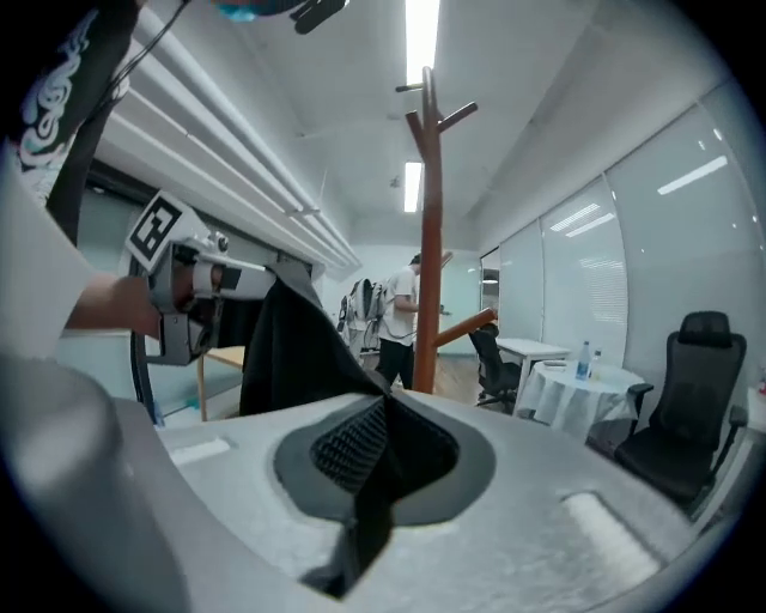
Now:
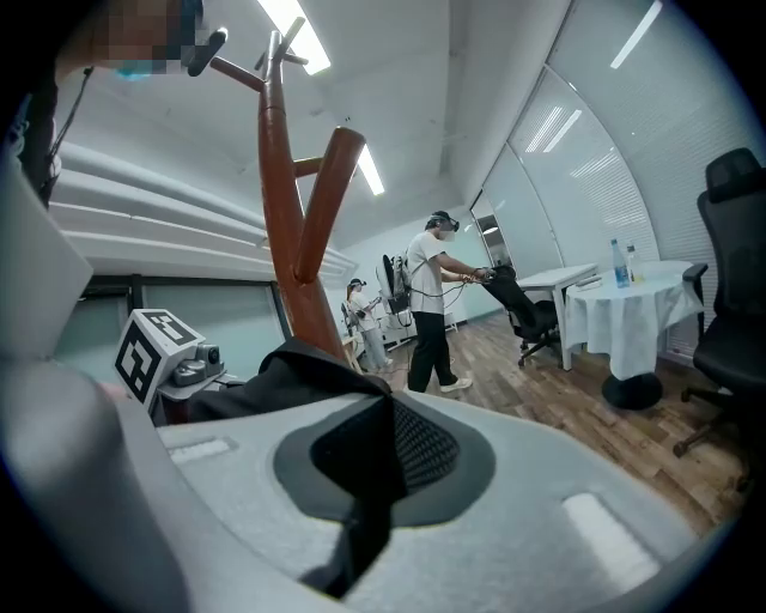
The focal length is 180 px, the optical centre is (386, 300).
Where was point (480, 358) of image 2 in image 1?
[440, 392]
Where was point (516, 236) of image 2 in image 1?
[512, 297]
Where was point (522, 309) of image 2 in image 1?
[492, 364]
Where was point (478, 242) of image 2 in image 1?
[475, 287]
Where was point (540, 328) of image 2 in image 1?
[501, 385]
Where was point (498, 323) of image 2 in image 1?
[466, 367]
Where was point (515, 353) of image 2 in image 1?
[472, 399]
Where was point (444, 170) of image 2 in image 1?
[473, 214]
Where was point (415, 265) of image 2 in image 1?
moved
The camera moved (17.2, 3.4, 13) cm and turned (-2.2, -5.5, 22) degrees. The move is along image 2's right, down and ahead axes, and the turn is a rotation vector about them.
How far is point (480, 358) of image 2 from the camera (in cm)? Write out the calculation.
In image 1: (440, 392)
Lens distortion: too large to triangulate
Depth ~ 208.4 cm
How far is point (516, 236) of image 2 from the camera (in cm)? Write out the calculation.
In image 1: (512, 297)
Lens distortion: too large to triangulate
Depth ~ 228.3 cm
